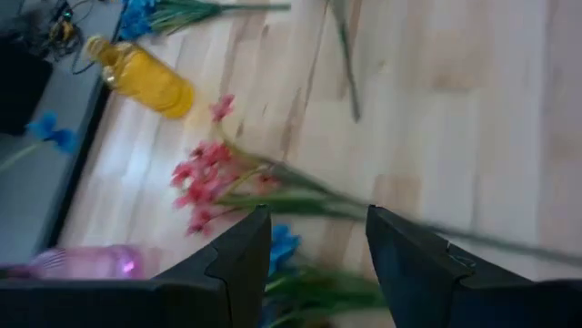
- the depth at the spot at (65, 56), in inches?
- 88.0 in
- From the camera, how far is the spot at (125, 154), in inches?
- 17.3 in
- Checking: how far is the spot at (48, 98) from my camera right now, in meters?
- 2.173 m
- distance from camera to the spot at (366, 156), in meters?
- 0.304 m
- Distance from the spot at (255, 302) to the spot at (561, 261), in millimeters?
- 263 mm
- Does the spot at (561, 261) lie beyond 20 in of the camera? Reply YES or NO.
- NO
